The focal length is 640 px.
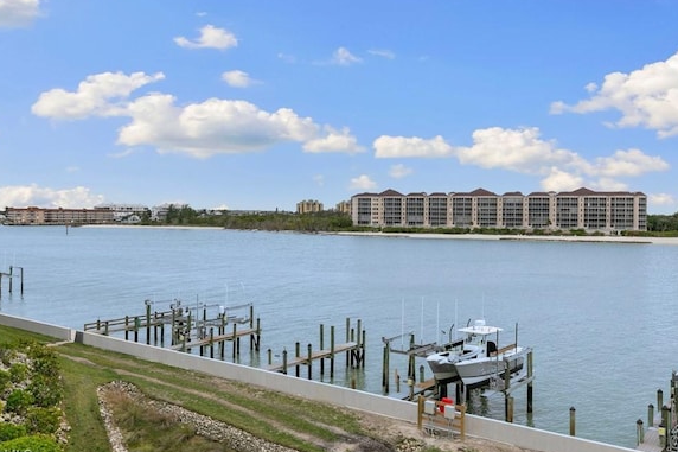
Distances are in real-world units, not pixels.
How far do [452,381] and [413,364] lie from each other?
2.51 meters

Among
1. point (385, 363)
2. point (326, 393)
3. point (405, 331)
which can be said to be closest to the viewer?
point (326, 393)

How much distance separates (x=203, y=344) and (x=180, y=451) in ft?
50.8

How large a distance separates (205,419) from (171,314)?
24.3m

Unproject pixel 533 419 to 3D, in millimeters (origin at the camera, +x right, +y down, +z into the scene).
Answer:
(8240, 8172, 27084)

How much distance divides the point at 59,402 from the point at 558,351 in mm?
30610

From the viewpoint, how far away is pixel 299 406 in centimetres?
2270

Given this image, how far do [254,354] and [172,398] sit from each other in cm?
1532

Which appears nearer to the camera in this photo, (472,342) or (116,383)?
(116,383)

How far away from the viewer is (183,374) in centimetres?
2668

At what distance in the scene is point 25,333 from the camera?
33399 mm

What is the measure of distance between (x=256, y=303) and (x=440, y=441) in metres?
41.2

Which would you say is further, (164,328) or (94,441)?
(164,328)

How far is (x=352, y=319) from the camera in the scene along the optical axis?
50751 mm

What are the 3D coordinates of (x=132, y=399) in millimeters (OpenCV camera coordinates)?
(-7549, 6321, 23180)

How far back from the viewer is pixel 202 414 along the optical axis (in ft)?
70.9

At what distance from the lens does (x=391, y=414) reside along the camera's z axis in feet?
72.3

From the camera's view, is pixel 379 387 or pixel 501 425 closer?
pixel 501 425

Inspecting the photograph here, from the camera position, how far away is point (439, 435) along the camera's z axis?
20.4 metres

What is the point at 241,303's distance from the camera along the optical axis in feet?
194

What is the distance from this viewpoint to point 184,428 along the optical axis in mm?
20904

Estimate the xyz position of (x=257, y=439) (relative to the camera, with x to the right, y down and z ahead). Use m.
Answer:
(-2.52, 6.64, 19.81)

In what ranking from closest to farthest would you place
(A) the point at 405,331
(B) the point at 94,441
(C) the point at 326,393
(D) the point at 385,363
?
(B) the point at 94,441 → (C) the point at 326,393 → (D) the point at 385,363 → (A) the point at 405,331
